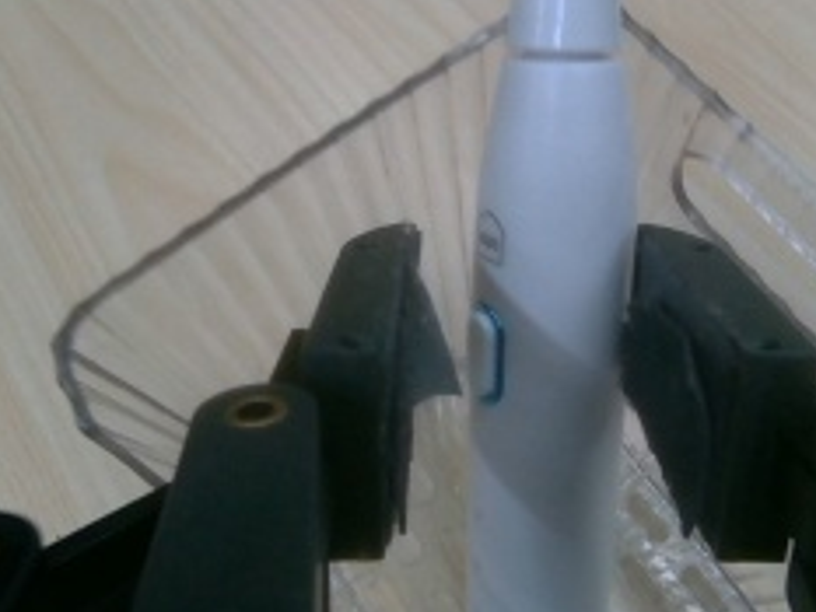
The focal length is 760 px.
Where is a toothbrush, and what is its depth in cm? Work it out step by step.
Location: (555, 222)
Edges: (476, 229), (633, 239)
Size in pixels = sqrt((633 - 476)**2 + (239 - 229)**2) = 157 px
True size ~ 1.8 cm
Depth = focal length * true size / size in pixels = 760 * 1.8 / 157 = 8.7 cm
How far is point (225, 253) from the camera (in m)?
0.22
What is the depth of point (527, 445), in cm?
9.1
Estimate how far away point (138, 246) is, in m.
0.22
